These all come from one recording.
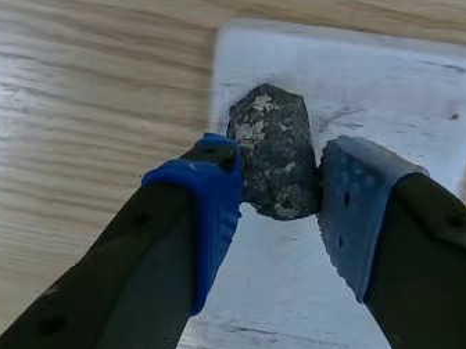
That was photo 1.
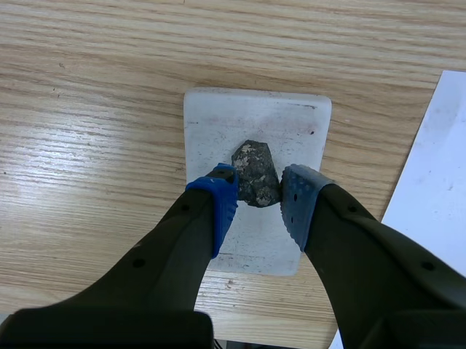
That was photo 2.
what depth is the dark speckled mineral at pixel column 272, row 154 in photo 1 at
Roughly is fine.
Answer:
~0.14 meters.
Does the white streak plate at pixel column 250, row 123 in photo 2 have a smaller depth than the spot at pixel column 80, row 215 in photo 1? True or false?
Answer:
True.
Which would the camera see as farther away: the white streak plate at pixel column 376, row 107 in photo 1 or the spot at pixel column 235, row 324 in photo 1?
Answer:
The spot at pixel column 235, row 324 in photo 1.
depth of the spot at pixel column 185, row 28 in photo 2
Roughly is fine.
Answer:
~0.12 meters.
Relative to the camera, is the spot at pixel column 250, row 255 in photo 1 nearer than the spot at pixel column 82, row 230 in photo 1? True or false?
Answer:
True.
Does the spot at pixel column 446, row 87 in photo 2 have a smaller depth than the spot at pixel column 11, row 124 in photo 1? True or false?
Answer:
True.
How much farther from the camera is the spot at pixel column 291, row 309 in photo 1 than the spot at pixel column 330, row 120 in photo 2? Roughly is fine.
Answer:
0.02 meters.
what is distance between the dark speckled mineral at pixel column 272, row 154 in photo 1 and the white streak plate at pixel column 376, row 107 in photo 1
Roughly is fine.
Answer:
~0.03 meters.
